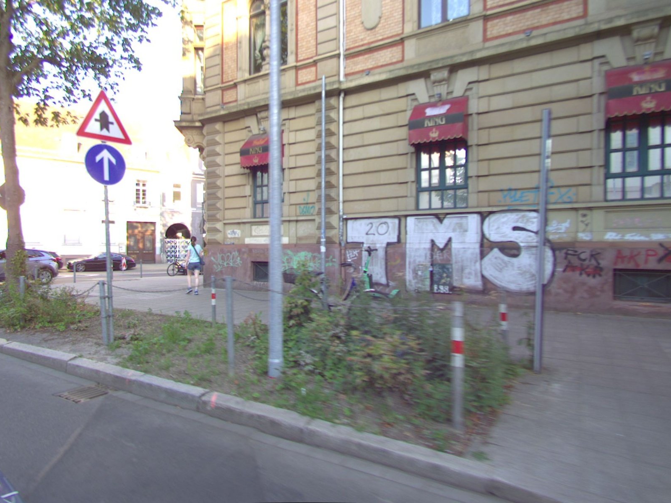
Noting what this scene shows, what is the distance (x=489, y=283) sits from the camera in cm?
873

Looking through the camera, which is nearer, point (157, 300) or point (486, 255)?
point (486, 255)

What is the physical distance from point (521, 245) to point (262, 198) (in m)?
6.73

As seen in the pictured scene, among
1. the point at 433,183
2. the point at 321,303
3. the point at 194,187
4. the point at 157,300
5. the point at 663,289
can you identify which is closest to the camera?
the point at 321,303

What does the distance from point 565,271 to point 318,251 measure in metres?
5.31

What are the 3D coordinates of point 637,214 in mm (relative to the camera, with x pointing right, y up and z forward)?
(5273, 633, 7725)

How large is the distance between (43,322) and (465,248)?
8.16 metres

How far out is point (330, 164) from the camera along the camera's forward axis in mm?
10414

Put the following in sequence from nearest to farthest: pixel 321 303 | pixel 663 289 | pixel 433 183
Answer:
pixel 321 303 → pixel 663 289 → pixel 433 183

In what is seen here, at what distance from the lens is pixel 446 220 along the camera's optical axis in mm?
9230

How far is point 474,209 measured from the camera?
8.88 meters

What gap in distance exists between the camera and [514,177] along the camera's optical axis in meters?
8.60

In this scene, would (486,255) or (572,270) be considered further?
(486,255)

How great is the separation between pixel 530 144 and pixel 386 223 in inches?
130

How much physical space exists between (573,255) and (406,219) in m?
3.28

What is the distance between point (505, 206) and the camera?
28.3ft

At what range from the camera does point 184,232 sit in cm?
4357

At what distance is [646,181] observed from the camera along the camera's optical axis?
7.70 metres

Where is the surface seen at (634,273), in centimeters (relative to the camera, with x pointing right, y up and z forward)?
(529, -39, 782)

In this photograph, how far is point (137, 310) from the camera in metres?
8.79

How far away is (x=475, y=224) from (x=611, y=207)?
231cm

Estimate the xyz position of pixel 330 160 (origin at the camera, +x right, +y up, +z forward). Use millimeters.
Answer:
(-149, 2215, 10445)

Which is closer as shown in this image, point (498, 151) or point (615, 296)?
point (615, 296)
